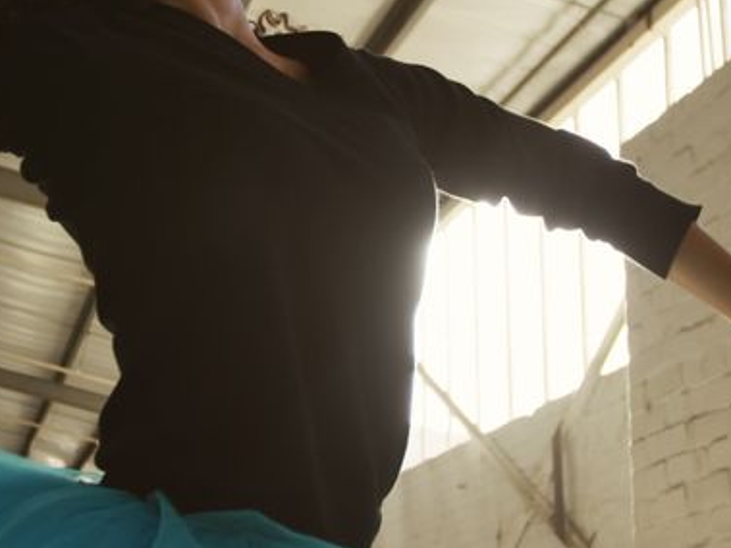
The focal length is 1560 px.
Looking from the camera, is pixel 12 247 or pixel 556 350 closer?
pixel 556 350

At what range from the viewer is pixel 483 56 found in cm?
737

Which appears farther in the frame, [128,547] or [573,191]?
[573,191]

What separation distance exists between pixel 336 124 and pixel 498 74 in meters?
6.49

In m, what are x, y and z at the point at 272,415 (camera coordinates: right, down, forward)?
(-0.06, 0.09, 1.00)

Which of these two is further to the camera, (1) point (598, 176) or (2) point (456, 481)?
(2) point (456, 481)

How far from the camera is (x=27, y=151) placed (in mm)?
1044

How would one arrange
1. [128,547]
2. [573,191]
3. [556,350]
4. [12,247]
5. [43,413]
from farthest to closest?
1. [43,413]
2. [12,247]
3. [556,350]
4. [573,191]
5. [128,547]

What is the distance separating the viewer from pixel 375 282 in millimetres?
1092

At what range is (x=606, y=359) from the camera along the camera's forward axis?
6.83m

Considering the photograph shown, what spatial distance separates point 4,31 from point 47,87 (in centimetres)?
5

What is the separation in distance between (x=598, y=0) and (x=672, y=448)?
2787 millimetres

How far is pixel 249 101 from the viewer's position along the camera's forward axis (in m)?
1.09

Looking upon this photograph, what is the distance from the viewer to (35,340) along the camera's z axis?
12785mm

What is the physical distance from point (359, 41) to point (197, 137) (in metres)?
6.31

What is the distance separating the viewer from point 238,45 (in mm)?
1144

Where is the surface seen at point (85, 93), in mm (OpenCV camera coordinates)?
(-187, -121, 1037)

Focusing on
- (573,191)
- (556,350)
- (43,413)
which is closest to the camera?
(573,191)

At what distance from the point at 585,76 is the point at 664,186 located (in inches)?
107

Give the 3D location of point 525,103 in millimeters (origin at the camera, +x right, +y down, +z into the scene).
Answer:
(782, -836, 7645)

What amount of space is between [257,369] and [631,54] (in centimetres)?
624

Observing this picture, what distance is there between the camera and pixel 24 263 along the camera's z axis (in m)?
10.8

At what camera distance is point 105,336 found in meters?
12.2
